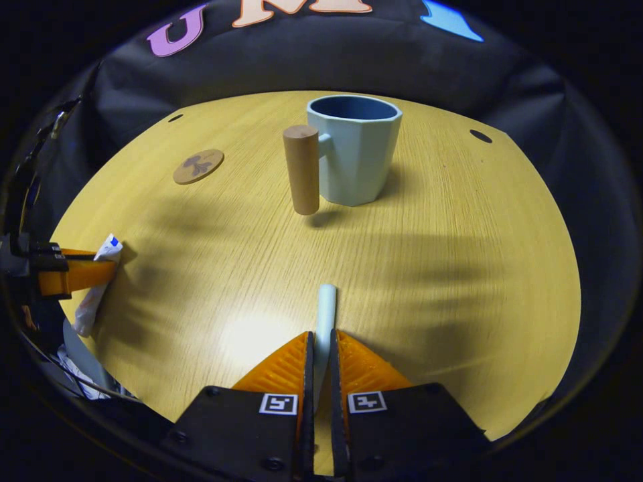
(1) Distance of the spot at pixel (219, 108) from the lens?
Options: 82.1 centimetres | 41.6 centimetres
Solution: 41.6 centimetres
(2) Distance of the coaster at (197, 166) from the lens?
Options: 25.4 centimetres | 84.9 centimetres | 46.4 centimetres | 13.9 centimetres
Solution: 25.4 centimetres
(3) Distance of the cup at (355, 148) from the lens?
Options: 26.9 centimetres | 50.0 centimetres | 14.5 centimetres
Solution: 14.5 centimetres
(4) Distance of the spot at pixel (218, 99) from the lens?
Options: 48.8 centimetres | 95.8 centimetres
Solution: 48.8 centimetres
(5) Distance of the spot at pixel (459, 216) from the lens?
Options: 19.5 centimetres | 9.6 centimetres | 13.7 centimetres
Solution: 19.5 centimetres
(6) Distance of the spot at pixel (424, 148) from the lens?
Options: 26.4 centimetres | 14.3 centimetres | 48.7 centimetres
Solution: 26.4 centimetres
